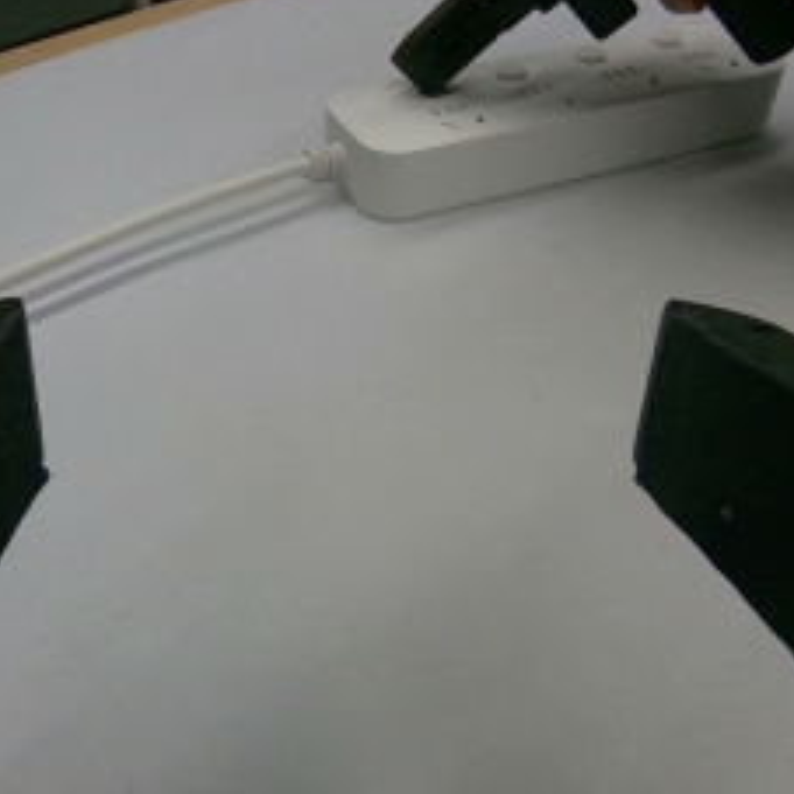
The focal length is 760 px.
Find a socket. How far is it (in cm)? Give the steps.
Location: (582, 110)
Edge pixels: (346, 160), (782, 73)
Span in the image = √((782 - 346)² + (160 - 73)²) = 445 px
True span ≈ 19.6 cm
Depth = focal length × true span / span in the image = 760 × 19.6 / 445 = 33.5 cm
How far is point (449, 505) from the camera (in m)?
0.207
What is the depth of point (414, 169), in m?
0.301
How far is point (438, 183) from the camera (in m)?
0.308
